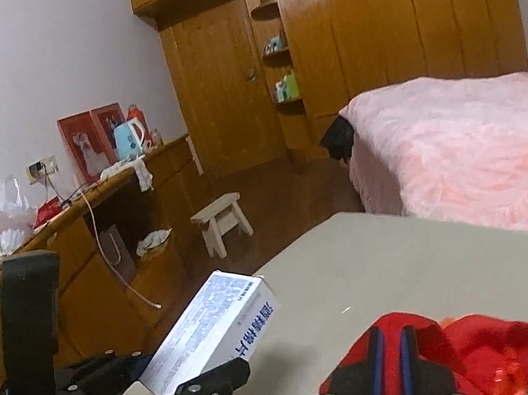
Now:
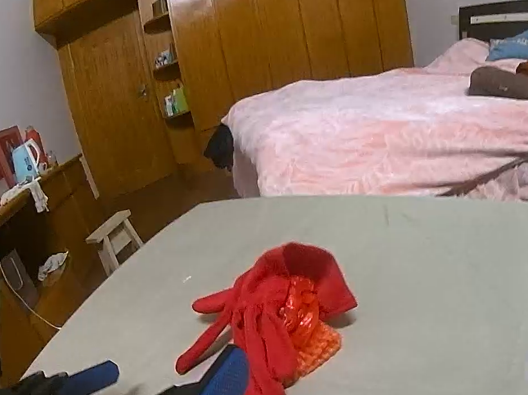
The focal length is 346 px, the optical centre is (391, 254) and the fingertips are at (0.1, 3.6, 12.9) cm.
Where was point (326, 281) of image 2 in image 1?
out of view
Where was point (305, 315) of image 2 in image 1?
[515, 390]
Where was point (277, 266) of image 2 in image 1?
[492, 340]
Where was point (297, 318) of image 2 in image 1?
[506, 392]
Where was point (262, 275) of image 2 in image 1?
[473, 345]
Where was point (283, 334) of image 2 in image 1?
out of view
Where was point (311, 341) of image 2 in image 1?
out of view
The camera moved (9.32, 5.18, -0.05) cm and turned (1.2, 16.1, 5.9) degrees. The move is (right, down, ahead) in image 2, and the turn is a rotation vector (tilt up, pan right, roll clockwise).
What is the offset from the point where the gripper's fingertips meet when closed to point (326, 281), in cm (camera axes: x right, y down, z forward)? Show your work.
Same point in image 1: out of view, so can't triangulate
Depth ≈ 24.5 cm
Right of the camera = (x - centre x) × depth / focal length = (326 - 391) × 24.5 / 346 = -4.6 cm
Down from the camera = (y - centre y) × depth / focal length = (281 - 254) × 24.5 / 346 = 1.9 cm
Offset = (right, down, depth) - fingertips = (-4.6, 1.9, 24.5) - (0.1, 3.6, 12.9) = (-4.7, -1.7, 11.6) cm
Would closing now pinch that exact spot? no
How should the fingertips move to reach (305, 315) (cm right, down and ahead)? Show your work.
Same point in image 1: (515, 390)
Lens distortion: too large to triangulate
Depth ≈ 23.3 cm
Right of the camera ≈ -6.0 cm
Down from the camera ≈ 4.3 cm
Offset = (right, down, depth) - fingertips = (-6.0, 4.3, 23.3) - (0.1, 3.6, 12.9) = (-6.1, 0.7, 10.4) cm
Would closing now pinch that exact spot? no
